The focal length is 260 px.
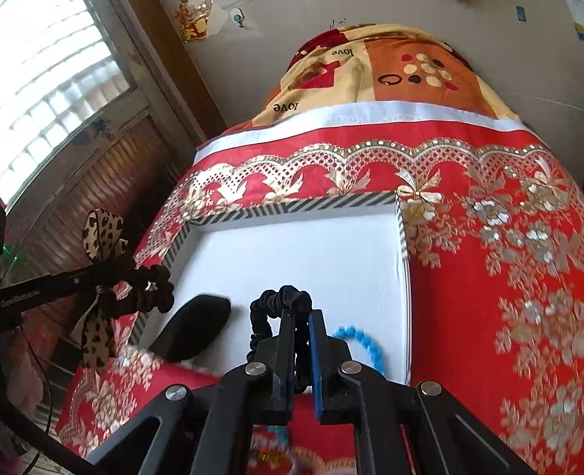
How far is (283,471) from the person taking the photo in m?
0.16

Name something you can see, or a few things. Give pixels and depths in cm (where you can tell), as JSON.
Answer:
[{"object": "blue bead bracelet", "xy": [361, 338]}, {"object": "black scrunchie", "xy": [281, 303], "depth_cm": 12.9}]

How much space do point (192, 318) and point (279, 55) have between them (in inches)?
28.73

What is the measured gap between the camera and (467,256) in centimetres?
23.6

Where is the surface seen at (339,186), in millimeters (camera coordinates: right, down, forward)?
(72, -78, 381)

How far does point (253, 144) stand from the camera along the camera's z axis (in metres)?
0.49

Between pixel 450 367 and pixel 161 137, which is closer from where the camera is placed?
pixel 450 367

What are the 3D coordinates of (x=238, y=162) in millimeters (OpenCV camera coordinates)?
(-106, -150, 487)

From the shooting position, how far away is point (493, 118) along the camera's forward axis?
317mm

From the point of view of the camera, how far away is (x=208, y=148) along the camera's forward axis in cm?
55.7

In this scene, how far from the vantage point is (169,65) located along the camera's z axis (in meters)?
0.62

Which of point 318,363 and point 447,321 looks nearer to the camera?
point 318,363

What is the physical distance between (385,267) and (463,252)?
9.5 centimetres

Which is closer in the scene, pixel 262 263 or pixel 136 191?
pixel 262 263

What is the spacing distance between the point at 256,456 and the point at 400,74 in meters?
0.65

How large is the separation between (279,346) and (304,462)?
0.17 m

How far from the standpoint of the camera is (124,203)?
0.58 metres

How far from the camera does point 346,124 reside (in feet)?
1.32
